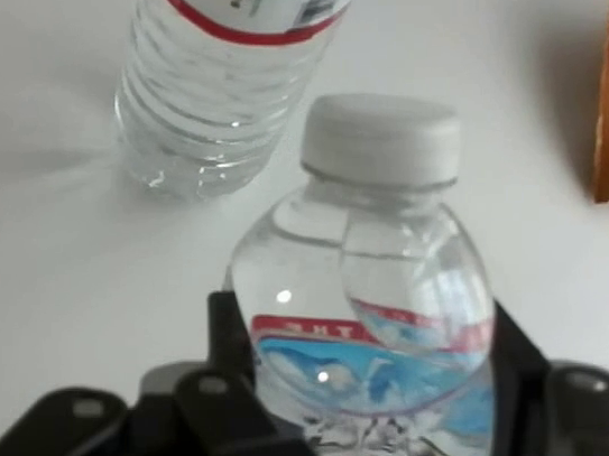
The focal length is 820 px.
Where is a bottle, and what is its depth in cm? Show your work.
Location: (356, 271)
Edges: (241, 309), (494, 309)
Span in the image = 494 − 241 = 253 px
Real span ≈ 4.6 cm
Depth = focal length × real span / span in the image = 820 × 4.6 / 253 = 14.9 cm
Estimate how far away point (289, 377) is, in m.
0.144
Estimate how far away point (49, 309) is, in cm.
28.9
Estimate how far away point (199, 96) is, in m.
0.255
